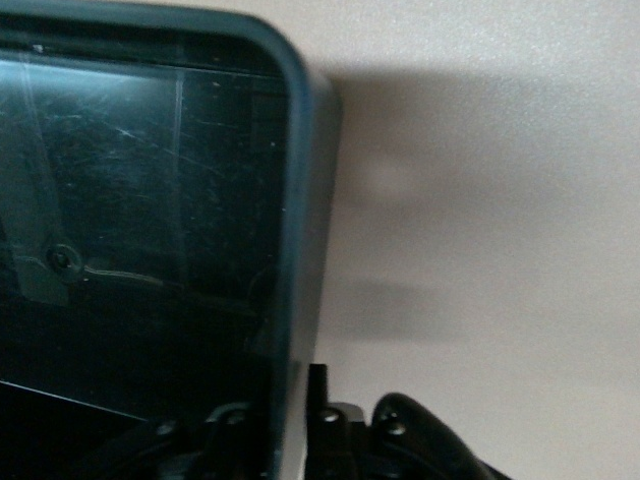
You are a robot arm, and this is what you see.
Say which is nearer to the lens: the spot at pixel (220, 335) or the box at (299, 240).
box at (299, 240)
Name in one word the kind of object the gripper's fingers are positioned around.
Bin
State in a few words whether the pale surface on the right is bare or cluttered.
Bare, with only shadows
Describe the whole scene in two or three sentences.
A dark, glossy bin-like object with a rounded corner fills the left side of the view, with scratches and a small round fitting visible on its inner surface. To its right is a plain, pale surface with soft shadows across it. Black gripper parts show at the bottom, around the object's side wall.
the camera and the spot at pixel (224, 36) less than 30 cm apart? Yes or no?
Yes
